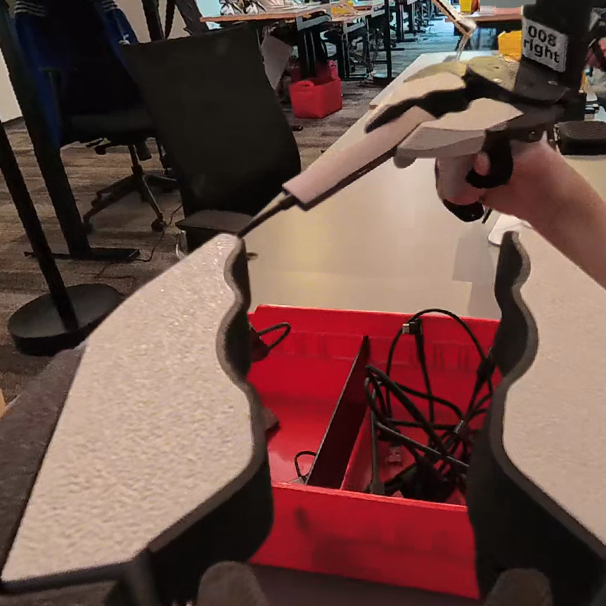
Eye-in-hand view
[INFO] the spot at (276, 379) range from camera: 23.4 inches
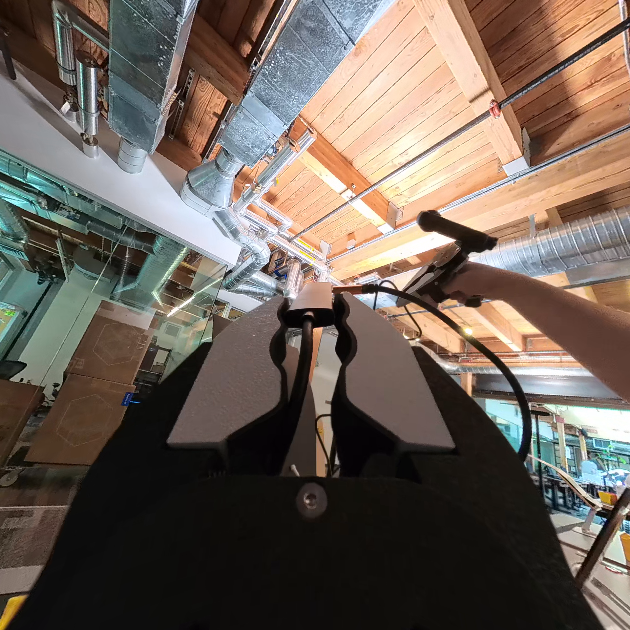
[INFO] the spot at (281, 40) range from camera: 55.5 inches
